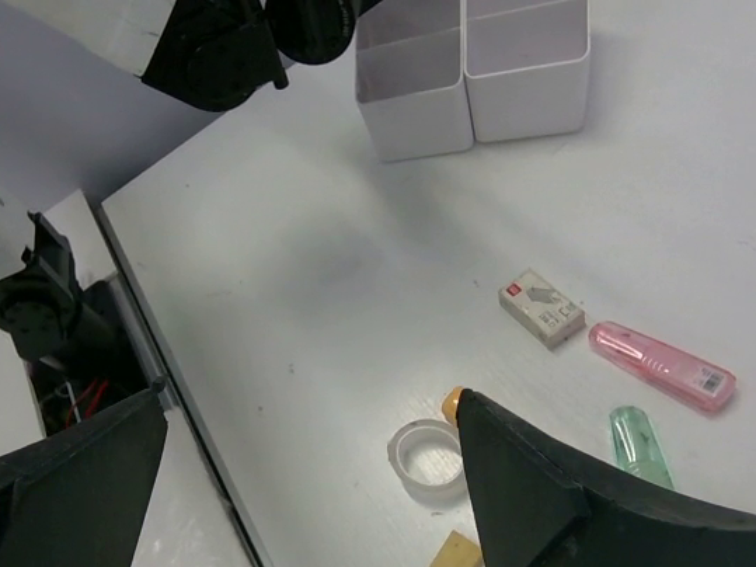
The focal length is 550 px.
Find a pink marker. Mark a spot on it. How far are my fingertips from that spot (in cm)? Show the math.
Where the fingertips would meet: pixel (309, 403), depth: about 14.9 cm
Pink marker: pixel (687, 378), depth: about 32.3 cm
Ahead = object depth - fingertip depth = 32.3 - 14.9 = 17.4 cm
Right of the fingertips: about 21.8 cm
Down from the fingertips: about 0.8 cm
Straight-line distance = sqrt(ahead^2 + right^2 + down^2) = sqrt(17.4^2 + 21.8^2 + 0.8^2) = 27.9 cm
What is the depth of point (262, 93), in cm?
68.8
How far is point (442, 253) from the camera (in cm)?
45.2
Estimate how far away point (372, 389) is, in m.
0.410
